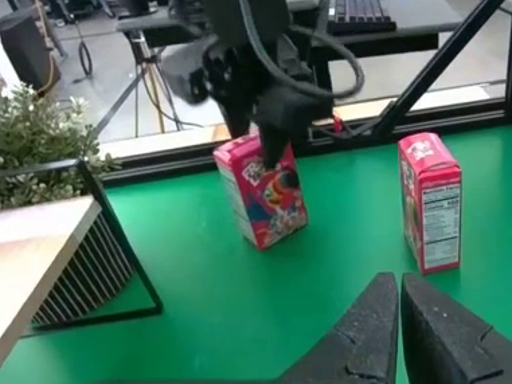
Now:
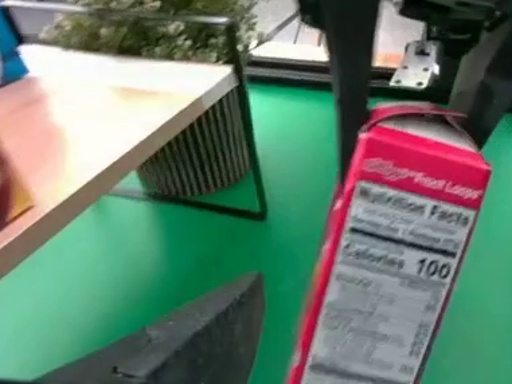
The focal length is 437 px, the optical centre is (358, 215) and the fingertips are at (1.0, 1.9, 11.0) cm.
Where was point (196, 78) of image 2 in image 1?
[62, 216]
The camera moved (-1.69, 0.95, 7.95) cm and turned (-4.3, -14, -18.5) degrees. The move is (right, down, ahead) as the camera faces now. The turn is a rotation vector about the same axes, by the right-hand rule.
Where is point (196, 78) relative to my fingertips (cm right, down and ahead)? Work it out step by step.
Match in image 1: (62, 216)
Lens distortion: small
Without the rotation = (62, 216) rotated by (4.3, 14, 18.5) degrees = (212, 117)
Shift in y = 117 - 78 = 39 px
Pixels from centre = 117 - 215 = -98 px
Depth = (focal length * move down - pixels from centre * move ahead) / shift = (437 * 0.95 - (-98) * 7.95) / 39 = (415.15 - (-779.1)) / 39 = 1194.25 / 39 = 30.6 cm
Right of the camera = (x - centre x) * depth / focal length = (196 - 358) * 30.6 / 437 = -11.3 cm
Down from the camera = (y - centre y) * depth / focal length = (78 - 215) * 30.6 / 437 = -9.6 cm
From the fingertips = (right, down, depth) - fingertips = (-11.3, -9.6, 30.6) - (1.0, 1.9, 11.0) = (-12.3, -11.5, 19.6) cm
Would the fingertips close on that exact spot? no
